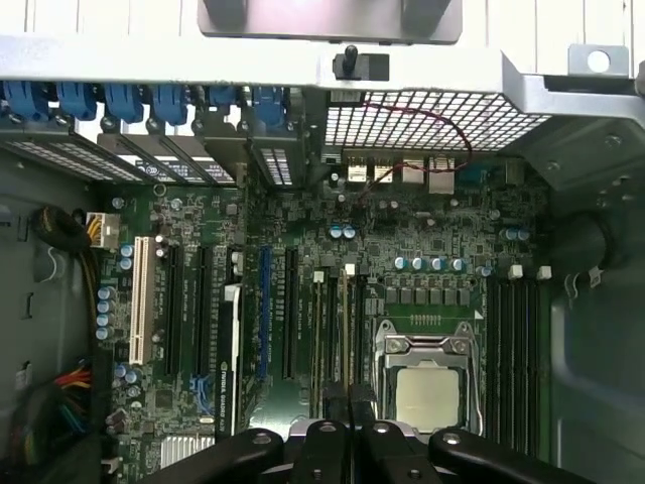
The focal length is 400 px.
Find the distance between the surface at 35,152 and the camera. About 0.205 meters from the camera.
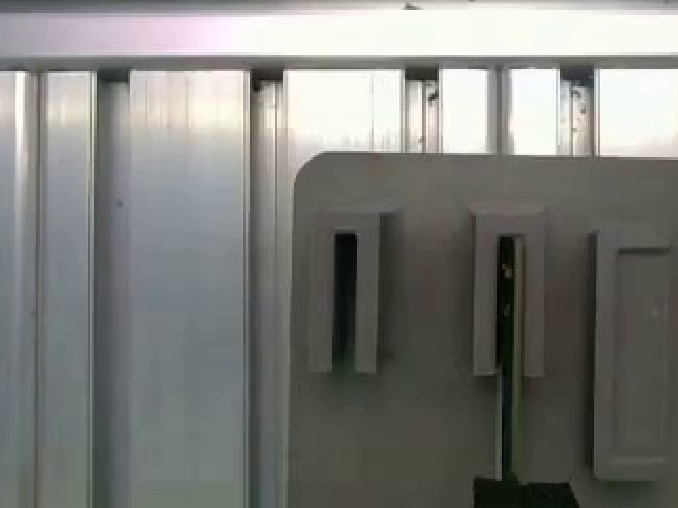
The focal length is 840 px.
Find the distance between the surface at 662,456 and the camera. About 0.189 meters from the camera.
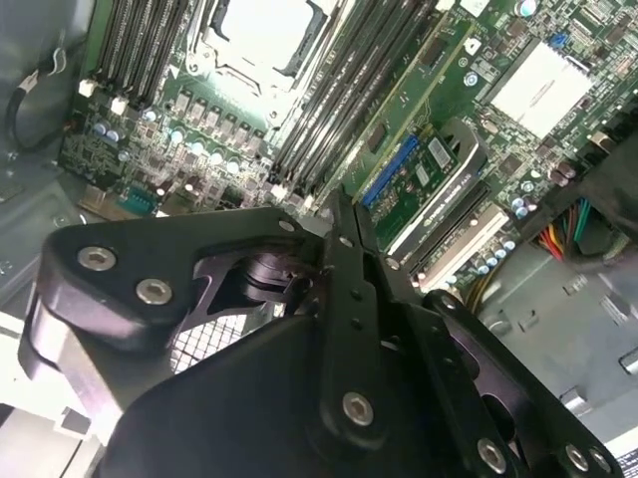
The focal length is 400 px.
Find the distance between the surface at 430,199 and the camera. About 0.207 meters from the camera.
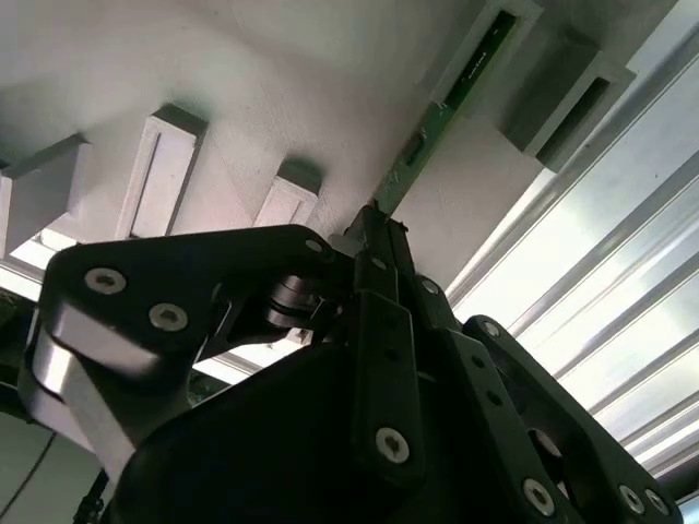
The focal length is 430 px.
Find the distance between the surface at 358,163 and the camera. About 0.165 meters from the camera.
